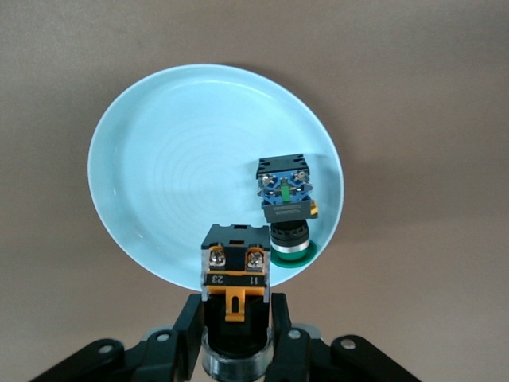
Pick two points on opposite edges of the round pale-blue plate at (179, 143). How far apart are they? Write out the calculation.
Real size: about 18.0 cm
Edge pixels: (94, 203), (331, 140)
Apparent size = sqrt((331 - 94)^2 + (203 - 140)^2) = 245 px
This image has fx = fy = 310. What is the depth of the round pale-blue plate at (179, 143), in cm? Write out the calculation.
Depth = focal length * real size / apparent size = 310 * 18.0 / 245 = 22.8 cm
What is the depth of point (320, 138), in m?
0.206
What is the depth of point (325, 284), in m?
0.280
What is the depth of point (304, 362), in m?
0.096
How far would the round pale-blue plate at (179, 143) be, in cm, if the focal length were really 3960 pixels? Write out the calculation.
Depth = focal length * real size / apparent size = 3960 * 18.0 / 245 = 290.9 cm
